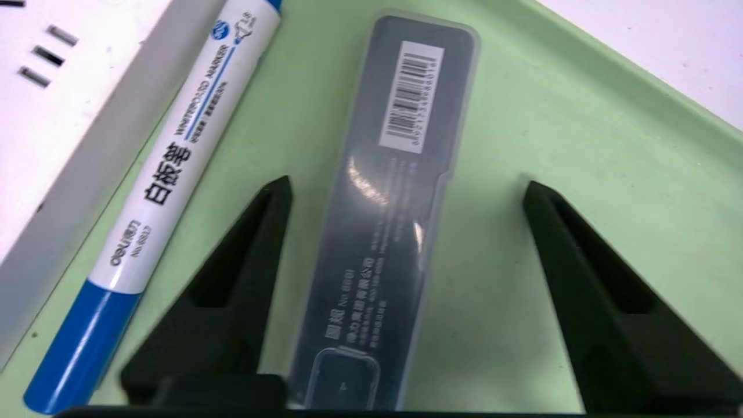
> Measured side to side, is the barcode label larger than 3 centimetres? Reply YES or NO.
NO
